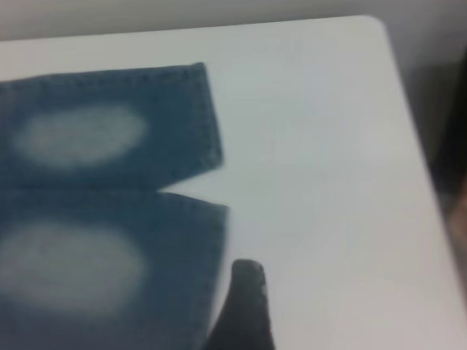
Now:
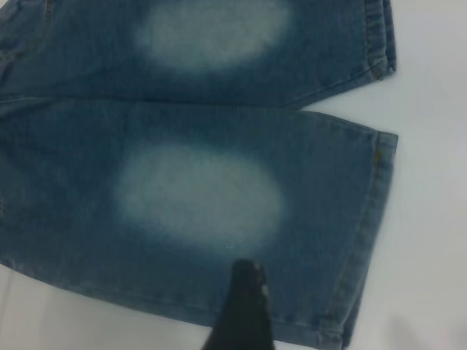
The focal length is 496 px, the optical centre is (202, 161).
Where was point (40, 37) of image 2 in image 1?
out of view
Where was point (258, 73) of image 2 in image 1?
[121, 166]
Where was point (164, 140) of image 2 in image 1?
[37, 222]
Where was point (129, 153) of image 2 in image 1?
[2, 235]
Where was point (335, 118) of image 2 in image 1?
[182, 196]
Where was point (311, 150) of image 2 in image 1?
[164, 220]
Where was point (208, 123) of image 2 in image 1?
[78, 205]
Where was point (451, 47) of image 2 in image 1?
[260, 146]
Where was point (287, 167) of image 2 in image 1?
[146, 235]
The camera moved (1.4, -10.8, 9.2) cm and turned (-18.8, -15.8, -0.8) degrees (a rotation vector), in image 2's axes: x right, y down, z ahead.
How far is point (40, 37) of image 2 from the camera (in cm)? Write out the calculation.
Same point in image 1: out of view, so can't triangulate
Estimated depth ≈ 62.6 cm
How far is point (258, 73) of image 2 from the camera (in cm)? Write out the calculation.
Same point in image 1: (121, 166)
Lens distortion: small
With the camera's turn undone = (121, 166) rotated by (18.8, 15.8, 0.8) degrees = (261, -3)
Shift in y = -3 - 73 = -76 px
Pixels from centre = -3 - 161 = -164 px
Depth = (focal length · move down - pixels from centre · move ahead) / shift = (496 · (-10.8) - (-164) · 9.2) / (-76) = (-5356.8 - (-1508.8)) / (-76) = -3848 / (-76) = 50.6 cm
